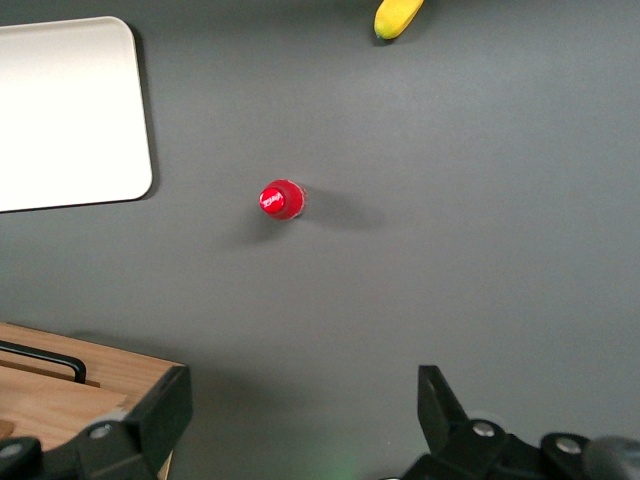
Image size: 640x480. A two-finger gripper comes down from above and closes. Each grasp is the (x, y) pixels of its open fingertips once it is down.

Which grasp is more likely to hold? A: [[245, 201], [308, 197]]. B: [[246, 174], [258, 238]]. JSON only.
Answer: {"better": "A", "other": "misses"}

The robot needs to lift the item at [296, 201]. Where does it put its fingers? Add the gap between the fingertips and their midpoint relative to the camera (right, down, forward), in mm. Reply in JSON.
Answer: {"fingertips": [[276, 178], [285, 224]], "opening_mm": 55, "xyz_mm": [-51, -46, 458]}

